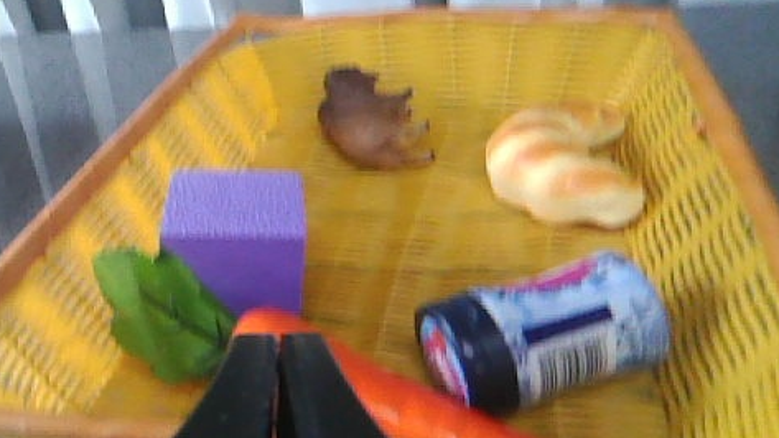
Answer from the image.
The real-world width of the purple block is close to 59mm.
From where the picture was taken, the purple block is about 339mm away.
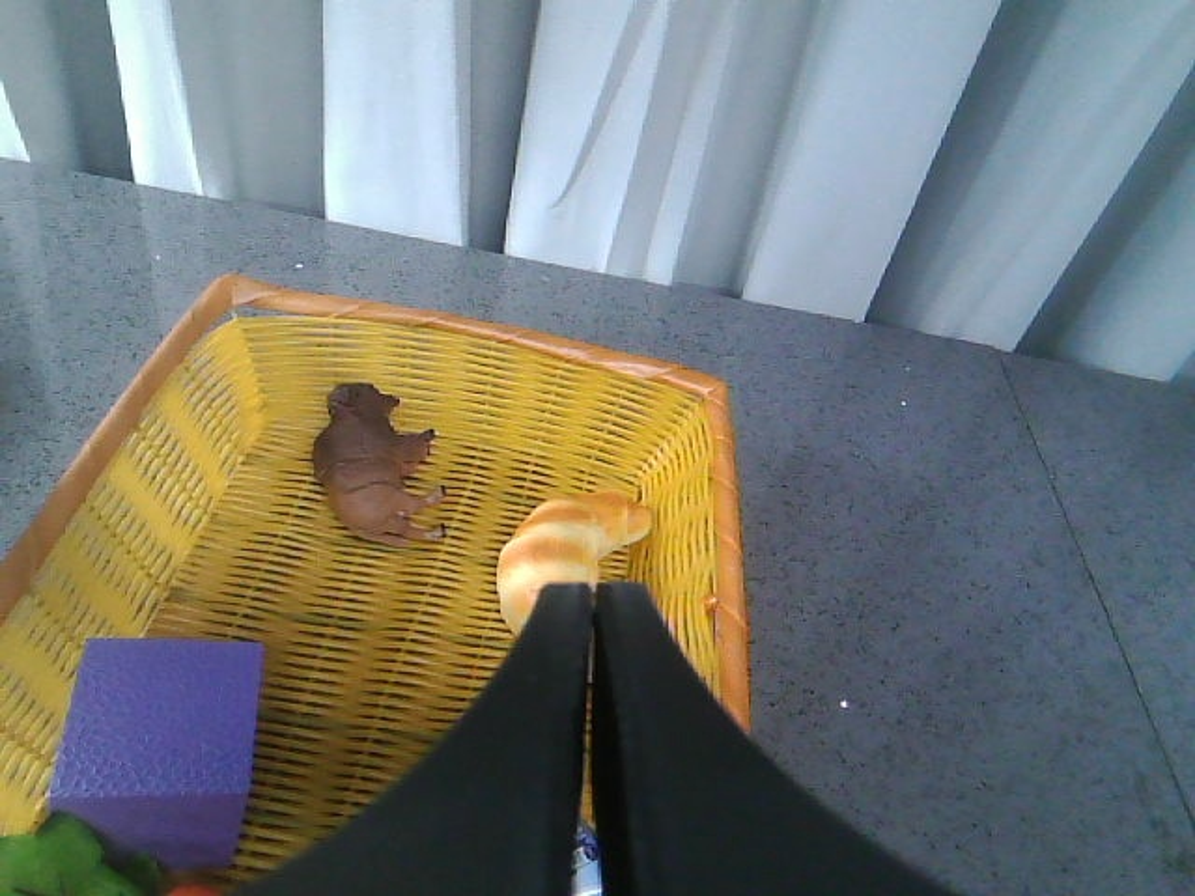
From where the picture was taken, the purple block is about 310mm away.
